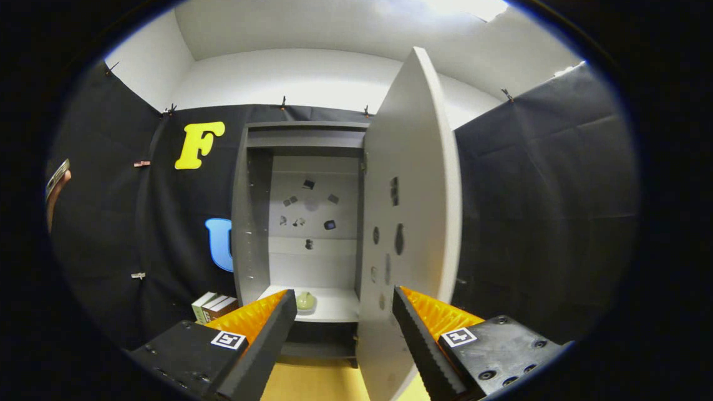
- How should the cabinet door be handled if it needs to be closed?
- Push it gently and steadily on its hinges, keeping the gripper clear of the gap.
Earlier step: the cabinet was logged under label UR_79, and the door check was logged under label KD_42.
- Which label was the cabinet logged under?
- The cabinet was logged under label UR_79.
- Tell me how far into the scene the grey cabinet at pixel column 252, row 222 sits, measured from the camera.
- around 58.9 cm
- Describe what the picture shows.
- A two-jawed gripper with orange inner surfaces faces a tall, open grey cabinet in a space hung with black cloth, with a yellow letter F and a blue shape on the left.
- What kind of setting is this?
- An indoor space with black cloth-covered walls
